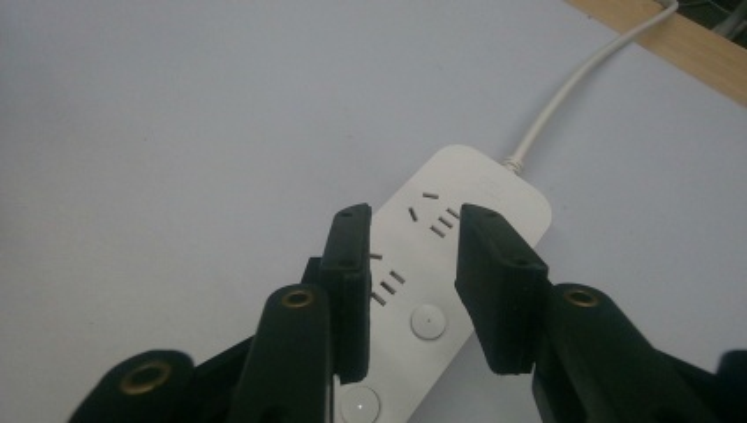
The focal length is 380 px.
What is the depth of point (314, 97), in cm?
25.7
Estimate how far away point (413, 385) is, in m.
0.146
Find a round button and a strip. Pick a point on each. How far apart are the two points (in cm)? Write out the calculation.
Round button: pixel (427, 321), depth ≈ 15.6 cm
Strip: pixel (441, 272), depth ≈ 16.8 cm
Gap across the image ≈ 2.0 cm
Depth gap = 16.8 - 15.6 = 1.2 cm
Total distance = √(gap across the image² + depth gap²) = √(2.0² + 1.2²) = 2.3 cm
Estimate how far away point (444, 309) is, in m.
0.160
